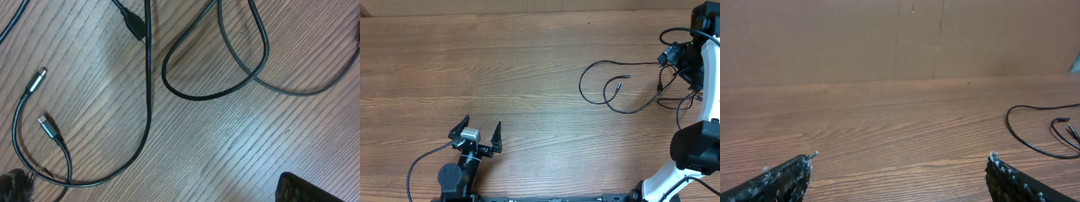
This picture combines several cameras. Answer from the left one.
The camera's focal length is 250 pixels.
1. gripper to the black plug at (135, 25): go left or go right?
Left, as far as I can tell.
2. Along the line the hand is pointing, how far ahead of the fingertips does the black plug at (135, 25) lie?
Approx. 19.9 centimetres.
